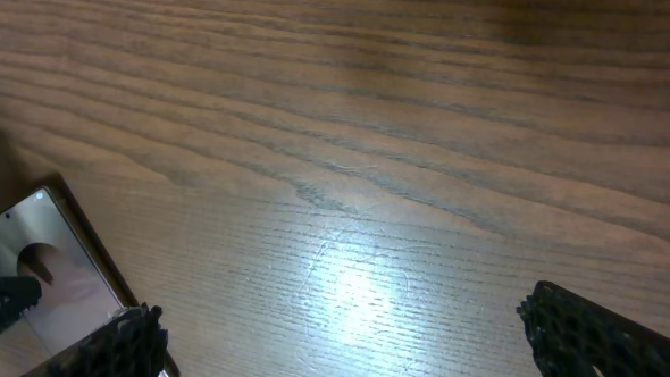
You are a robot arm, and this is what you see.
> What's the z-distance of point <203, 82> from the camera in inches?
7.9 inches
> How far does point <453, 326> lie from the point of view of this shot in inches?
7.9 inches
> I'd like the distance from the camera to point <178, 285>. Measure in inches.
9.3 inches
> please estimate depth for point <579, 142>
Measure in inches.
6.5 inches
